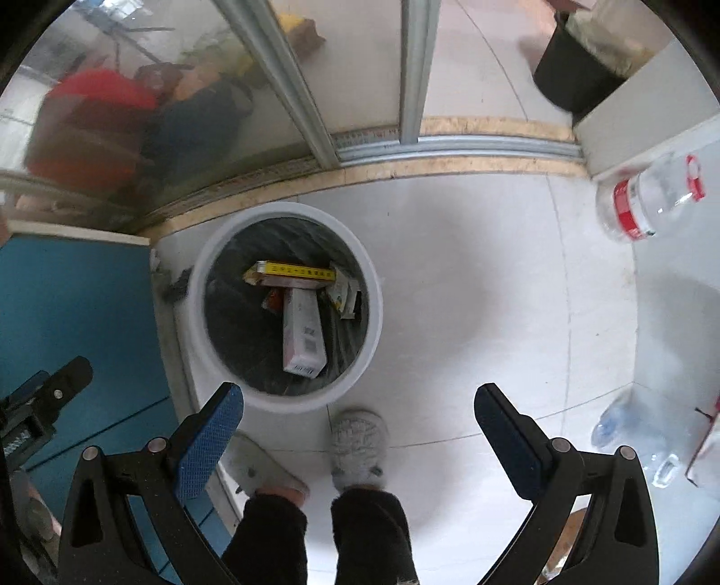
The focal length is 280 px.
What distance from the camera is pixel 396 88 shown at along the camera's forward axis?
35.0 cm

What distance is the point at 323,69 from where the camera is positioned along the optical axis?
0.285 meters

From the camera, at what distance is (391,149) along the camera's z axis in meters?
0.519

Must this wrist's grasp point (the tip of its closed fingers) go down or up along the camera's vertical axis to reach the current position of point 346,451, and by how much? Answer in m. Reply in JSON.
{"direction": "down", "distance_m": 0.262}

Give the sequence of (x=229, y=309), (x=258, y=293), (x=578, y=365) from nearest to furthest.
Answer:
(x=229, y=309)
(x=258, y=293)
(x=578, y=365)

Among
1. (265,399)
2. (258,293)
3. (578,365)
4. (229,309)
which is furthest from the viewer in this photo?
(578,365)

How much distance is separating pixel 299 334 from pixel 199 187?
0.464 m

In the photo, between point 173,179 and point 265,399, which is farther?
point 173,179

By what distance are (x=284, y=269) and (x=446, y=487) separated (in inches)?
25.03

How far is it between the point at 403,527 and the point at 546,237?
67.0 centimetres

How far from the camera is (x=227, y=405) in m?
0.099

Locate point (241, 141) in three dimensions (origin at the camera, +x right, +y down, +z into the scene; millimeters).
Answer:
(-206, -291, 399)

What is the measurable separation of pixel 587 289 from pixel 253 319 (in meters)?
0.730

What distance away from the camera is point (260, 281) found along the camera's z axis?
0.406 m

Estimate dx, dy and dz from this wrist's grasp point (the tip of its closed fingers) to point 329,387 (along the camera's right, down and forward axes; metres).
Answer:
(-0.034, 0.058, 0.180)

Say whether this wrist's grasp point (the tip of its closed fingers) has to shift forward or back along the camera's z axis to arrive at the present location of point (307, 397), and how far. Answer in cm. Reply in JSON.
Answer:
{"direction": "forward", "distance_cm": 18.4}

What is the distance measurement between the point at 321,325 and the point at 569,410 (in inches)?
25.97

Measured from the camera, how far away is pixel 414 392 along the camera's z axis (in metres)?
0.558

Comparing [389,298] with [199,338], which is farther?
[389,298]

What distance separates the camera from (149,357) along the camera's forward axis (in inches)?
18.05

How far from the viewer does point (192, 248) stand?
22.92 inches

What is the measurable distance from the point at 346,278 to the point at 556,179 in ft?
1.858

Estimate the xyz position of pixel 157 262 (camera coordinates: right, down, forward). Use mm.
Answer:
(-530, -113, 589)

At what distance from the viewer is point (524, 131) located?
0.487m

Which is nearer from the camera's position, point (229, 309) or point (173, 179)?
point (229, 309)

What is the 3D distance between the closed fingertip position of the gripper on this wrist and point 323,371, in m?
0.238

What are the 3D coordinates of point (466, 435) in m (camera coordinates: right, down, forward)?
(0.250, 0.301, 0.555)
